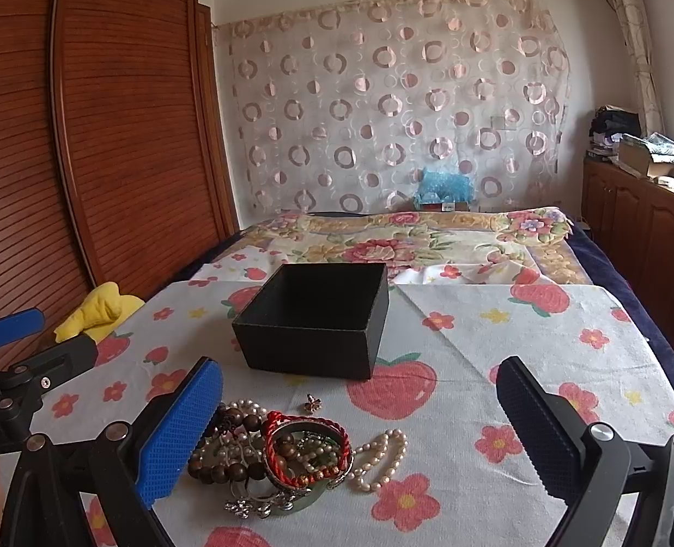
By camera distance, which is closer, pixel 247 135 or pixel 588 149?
pixel 588 149

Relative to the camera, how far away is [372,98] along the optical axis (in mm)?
1898

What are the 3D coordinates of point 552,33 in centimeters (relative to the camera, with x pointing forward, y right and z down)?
(135.8, 131.1, -150.6)

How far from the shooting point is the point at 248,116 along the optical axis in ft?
6.99

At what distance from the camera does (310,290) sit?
0.40 metres

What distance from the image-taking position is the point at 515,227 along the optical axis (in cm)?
123.4

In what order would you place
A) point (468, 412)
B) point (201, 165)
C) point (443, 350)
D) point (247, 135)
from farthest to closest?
point (247, 135)
point (201, 165)
point (443, 350)
point (468, 412)

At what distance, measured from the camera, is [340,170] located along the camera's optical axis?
2.16 m

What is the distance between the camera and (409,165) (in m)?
2.05

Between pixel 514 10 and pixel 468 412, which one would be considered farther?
pixel 514 10

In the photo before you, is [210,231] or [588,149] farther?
[588,149]

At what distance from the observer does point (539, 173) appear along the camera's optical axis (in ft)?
5.88

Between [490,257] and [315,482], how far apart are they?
1.05m

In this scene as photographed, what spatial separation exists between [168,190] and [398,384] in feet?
3.81

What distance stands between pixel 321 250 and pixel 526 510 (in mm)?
1201

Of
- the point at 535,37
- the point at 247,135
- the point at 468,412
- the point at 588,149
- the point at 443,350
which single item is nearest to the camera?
the point at 468,412

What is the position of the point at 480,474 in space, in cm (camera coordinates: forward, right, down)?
(18.4, 9.5, 13.9)

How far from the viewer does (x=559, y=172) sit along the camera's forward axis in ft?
5.76

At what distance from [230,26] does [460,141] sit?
1830 mm

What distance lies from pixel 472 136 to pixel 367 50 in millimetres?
864

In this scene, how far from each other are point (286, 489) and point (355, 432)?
79 millimetres

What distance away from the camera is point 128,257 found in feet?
3.12

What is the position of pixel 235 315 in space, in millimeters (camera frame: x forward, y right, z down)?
(424, -133, 56)
